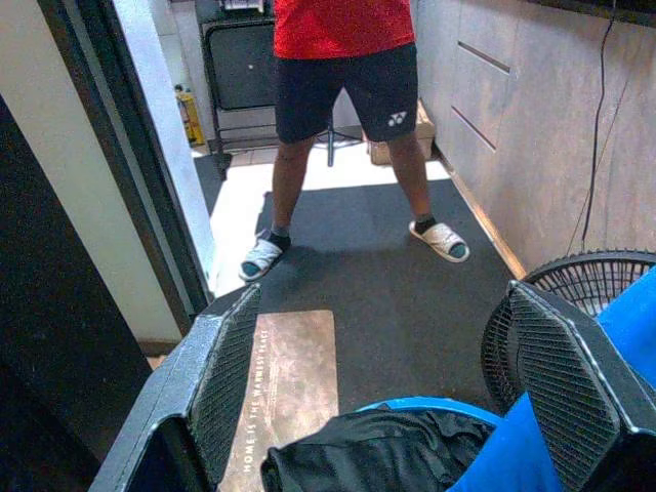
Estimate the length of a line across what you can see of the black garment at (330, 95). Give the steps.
Real span ≈ 38.0 cm
Edges: (277, 98), (417, 91)
Span in the image = √((417 − 277)² + (98 − 91)²) = 140 px
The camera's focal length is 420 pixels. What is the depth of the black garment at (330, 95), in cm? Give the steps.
Depth = focal length × real span ÷ span in the image = 420 × 38.0 ÷ 140 = 114.0 cm
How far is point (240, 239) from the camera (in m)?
1.485
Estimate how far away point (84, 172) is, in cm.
82.4
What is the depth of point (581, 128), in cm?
90.0
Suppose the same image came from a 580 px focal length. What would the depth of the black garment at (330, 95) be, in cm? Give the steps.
Depth = focal length × real span ÷ span in the image = 580 × 38.0 ÷ 140 = 157.4 cm
